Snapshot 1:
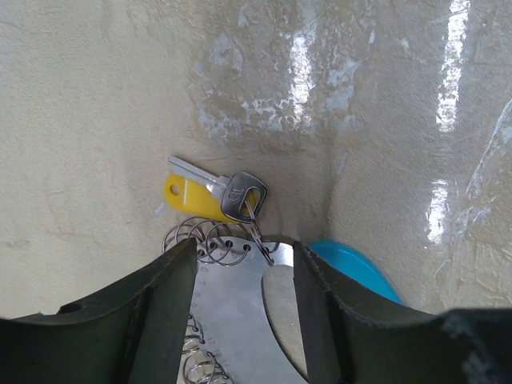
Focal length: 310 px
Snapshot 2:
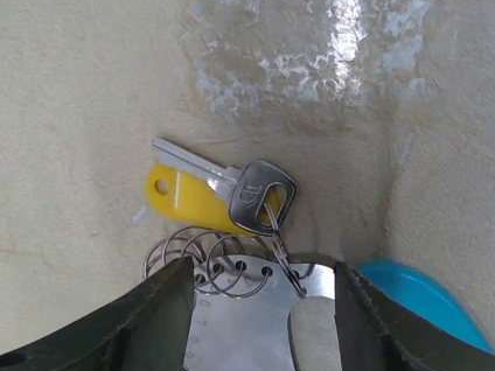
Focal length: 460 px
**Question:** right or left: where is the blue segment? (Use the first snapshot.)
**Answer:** right

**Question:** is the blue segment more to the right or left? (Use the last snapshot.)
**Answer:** right

